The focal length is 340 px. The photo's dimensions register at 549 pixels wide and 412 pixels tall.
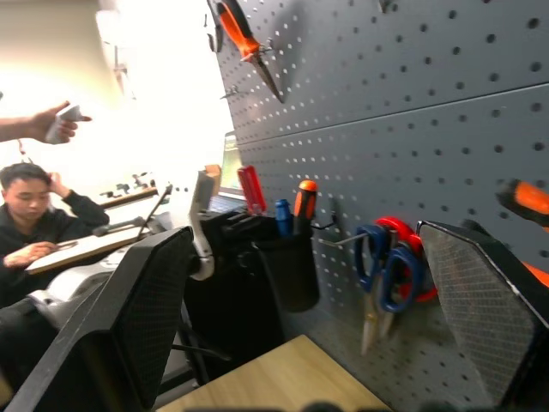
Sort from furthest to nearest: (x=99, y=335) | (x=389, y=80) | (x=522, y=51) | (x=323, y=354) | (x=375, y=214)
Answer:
(x=323, y=354) > (x=375, y=214) > (x=389, y=80) > (x=522, y=51) > (x=99, y=335)

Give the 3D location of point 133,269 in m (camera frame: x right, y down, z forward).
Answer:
(-0.031, 0.014, 0.075)

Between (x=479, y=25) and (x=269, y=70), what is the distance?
0.306m

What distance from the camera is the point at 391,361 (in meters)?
0.428

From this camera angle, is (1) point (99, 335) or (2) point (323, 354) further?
(2) point (323, 354)

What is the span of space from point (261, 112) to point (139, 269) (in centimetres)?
50.5

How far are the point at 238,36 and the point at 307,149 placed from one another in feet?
0.595

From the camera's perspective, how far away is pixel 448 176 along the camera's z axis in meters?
0.274

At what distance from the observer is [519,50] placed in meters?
0.203

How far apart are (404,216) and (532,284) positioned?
274 millimetres

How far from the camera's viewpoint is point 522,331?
0.063 metres

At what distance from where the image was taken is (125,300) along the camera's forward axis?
0.066 metres

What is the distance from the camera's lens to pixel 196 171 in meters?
0.349

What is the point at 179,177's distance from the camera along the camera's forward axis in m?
0.356

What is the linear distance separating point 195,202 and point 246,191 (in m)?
0.111

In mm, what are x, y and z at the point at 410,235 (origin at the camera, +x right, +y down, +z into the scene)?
(131, 27, 318)

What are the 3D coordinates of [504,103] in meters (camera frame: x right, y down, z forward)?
(0.153, -0.068, 0.219)

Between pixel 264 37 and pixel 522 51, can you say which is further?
pixel 264 37

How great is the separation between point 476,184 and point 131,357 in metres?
0.267

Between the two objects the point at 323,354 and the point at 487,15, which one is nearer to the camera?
the point at 487,15

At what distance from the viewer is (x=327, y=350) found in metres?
0.608

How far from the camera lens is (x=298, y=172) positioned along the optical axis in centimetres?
50.0

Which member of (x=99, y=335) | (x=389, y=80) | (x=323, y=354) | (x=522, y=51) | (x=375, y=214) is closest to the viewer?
(x=99, y=335)
